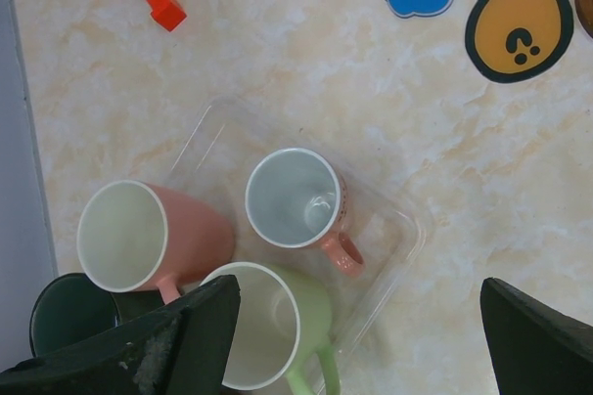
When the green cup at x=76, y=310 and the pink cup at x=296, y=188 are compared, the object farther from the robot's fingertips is the green cup.
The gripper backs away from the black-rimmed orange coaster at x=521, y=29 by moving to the left.
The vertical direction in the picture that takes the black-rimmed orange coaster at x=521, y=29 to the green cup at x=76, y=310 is down.
